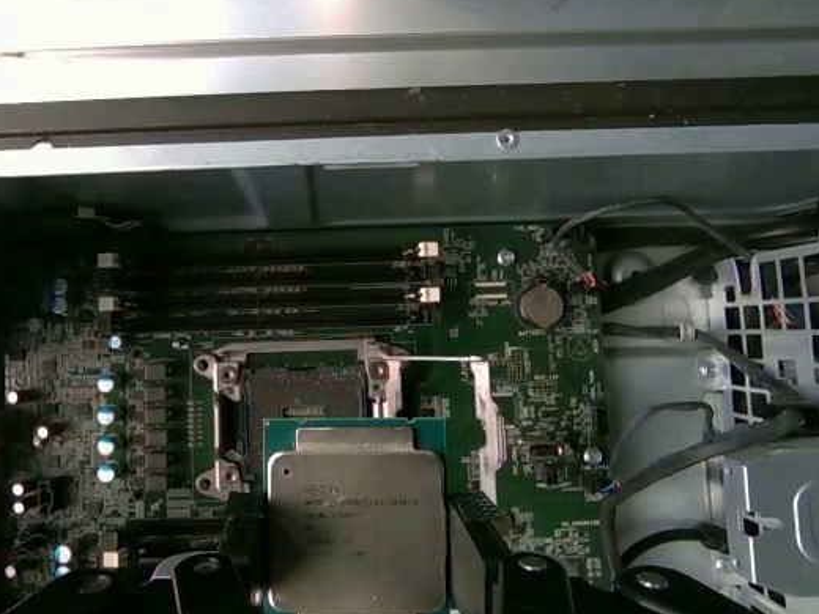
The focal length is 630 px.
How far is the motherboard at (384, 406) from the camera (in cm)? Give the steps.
Physical span ≈ 27.7 cm
Endpoints: (21, 410), (604, 404)
Span in pixels = sqrt((604 - 21)^2 + (410 - 404)^2) = 583 px
Depth = focal length * physical span / span in pixels = 630 * 27.7 / 583 = 29.9 cm
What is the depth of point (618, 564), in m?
0.279
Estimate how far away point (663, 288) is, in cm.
30.5
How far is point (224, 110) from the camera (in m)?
0.153
